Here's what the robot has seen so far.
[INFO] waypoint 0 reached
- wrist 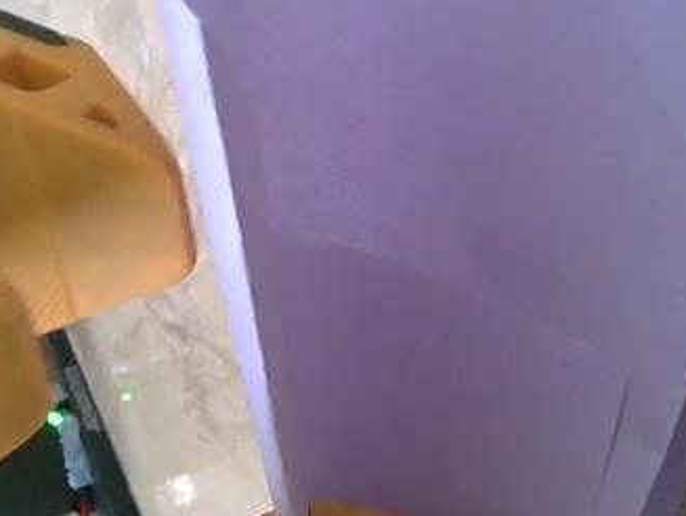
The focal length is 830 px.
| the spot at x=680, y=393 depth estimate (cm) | 8.3 |
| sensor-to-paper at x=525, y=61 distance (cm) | 8.3 |
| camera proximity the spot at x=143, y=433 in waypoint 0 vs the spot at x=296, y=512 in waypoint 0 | spot at x=296, y=512 in waypoint 0 |
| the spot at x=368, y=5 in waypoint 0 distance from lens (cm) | 8.3 |
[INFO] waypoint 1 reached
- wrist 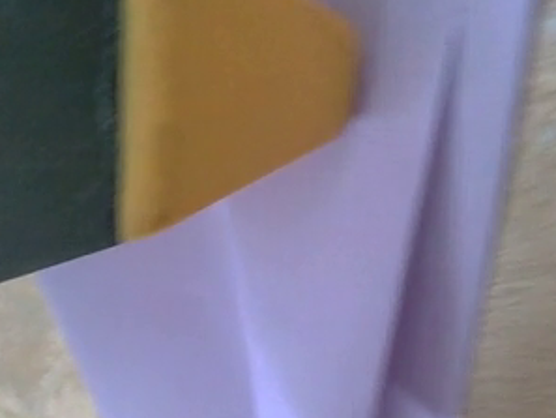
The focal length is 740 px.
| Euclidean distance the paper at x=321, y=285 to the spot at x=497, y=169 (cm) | 3.5 |
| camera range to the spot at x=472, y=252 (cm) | 10.4 |
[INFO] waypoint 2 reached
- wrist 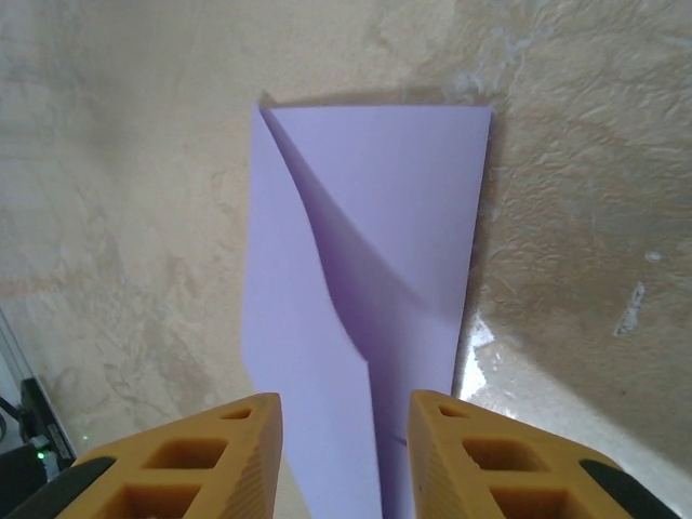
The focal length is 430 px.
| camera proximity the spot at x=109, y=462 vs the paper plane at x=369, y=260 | spot at x=109, y=462 |
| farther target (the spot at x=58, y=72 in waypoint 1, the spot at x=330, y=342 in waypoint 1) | spot at x=330, y=342 in waypoint 1 |
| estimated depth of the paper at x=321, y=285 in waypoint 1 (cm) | 12.1 |
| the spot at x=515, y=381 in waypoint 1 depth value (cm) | 10.2 |
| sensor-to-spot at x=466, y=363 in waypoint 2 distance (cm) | 11.5 |
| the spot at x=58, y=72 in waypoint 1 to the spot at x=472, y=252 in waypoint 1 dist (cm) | 6.0 |
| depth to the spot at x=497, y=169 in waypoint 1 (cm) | 10.1 |
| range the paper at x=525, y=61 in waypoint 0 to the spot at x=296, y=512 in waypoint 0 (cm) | 4.8 |
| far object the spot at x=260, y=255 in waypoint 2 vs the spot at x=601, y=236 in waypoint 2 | spot at x=260, y=255 in waypoint 2 |
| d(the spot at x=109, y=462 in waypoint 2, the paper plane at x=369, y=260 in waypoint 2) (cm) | 8.7 |
